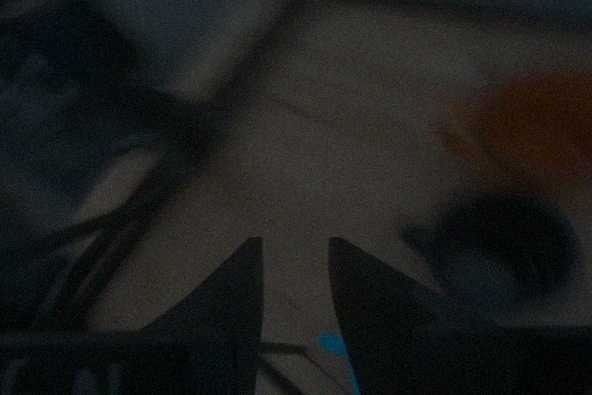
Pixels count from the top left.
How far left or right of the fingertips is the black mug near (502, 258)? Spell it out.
Nineteen centimetres to the right.
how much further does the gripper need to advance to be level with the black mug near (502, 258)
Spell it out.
Seventeen centimetres.
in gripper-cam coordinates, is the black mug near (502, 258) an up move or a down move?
Down.
